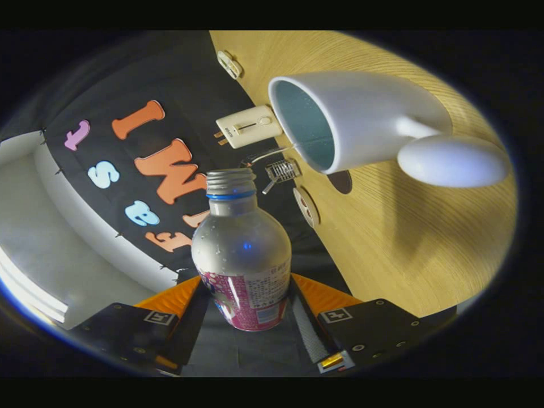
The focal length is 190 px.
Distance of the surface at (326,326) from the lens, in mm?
62 mm

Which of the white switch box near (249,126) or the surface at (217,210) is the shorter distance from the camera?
the surface at (217,210)

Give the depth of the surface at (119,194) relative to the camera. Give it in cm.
77.2 cm

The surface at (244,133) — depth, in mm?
448 mm

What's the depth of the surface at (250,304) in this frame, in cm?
10.1 cm

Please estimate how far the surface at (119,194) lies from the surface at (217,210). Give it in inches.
41.5 in

